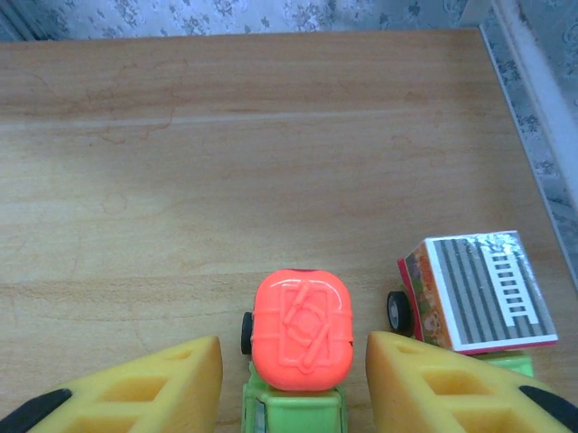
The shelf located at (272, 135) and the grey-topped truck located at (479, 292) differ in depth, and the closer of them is the grey-topped truck.
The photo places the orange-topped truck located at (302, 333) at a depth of 8cm.
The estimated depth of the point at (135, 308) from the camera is 12cm.
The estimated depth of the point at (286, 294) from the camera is 9cm.
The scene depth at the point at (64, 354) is 11cm.
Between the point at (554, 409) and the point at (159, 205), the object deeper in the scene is the point at (159, 205).
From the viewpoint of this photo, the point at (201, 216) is 13cm away.
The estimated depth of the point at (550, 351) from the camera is 11cm.
